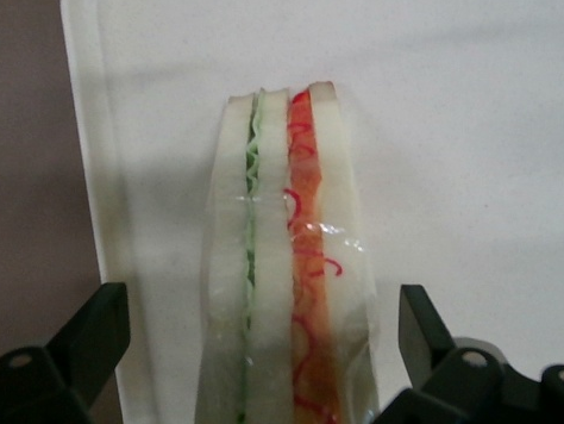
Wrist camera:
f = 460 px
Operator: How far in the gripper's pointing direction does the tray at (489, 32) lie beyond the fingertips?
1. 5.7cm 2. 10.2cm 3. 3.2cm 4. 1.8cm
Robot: 1
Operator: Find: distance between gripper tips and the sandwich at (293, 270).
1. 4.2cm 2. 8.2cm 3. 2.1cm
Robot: 3
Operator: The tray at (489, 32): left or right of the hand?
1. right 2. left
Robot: 1
